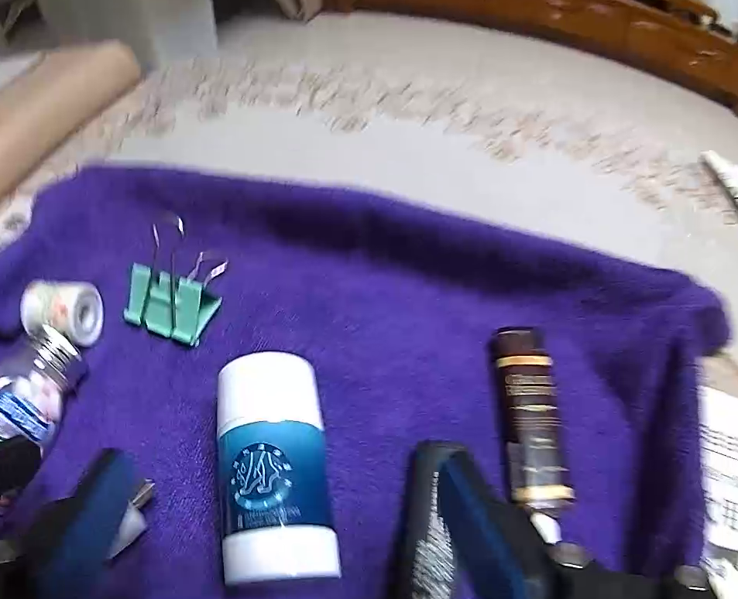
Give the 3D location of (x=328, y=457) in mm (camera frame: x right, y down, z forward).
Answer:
(-14, 58, 169)

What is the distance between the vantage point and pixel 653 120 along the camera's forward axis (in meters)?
1.260

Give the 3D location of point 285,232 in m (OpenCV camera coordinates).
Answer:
(-0.041, -0.033, 0.231)

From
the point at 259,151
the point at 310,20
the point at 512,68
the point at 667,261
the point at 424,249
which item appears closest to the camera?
the point at 424,249

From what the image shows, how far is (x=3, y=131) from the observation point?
28.9 cm

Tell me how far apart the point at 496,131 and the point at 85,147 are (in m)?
0.325

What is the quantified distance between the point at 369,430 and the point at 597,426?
96mm

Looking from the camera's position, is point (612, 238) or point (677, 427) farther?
point (612, 238)

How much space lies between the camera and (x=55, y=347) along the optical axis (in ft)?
0.549

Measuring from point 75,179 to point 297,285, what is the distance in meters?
0.150

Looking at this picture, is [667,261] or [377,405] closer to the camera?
[377,405]

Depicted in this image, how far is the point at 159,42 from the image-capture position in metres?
1.177

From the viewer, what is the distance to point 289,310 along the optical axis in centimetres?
21.2

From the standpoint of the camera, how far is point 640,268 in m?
0.191

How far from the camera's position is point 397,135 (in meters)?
0.321

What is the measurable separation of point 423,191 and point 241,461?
0.650 feet

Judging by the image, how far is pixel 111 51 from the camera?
1.241 ft
